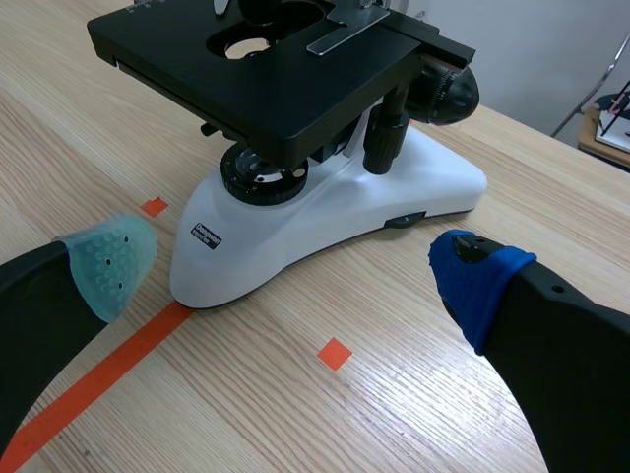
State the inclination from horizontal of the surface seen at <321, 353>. 0 deg
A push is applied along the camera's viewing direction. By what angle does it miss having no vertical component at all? 53 deg
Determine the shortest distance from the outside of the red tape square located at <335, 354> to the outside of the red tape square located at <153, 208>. 196 millimetres
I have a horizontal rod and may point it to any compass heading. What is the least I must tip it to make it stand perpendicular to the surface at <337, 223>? 7 deg
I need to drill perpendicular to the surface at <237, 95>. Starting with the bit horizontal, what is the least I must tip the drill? 87 deg
